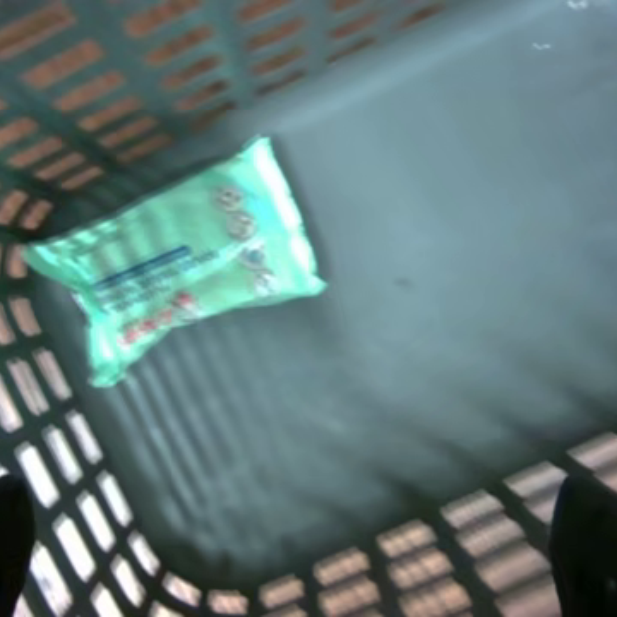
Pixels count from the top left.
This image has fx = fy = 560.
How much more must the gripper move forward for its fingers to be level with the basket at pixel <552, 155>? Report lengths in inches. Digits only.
8.9
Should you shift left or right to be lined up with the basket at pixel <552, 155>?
right
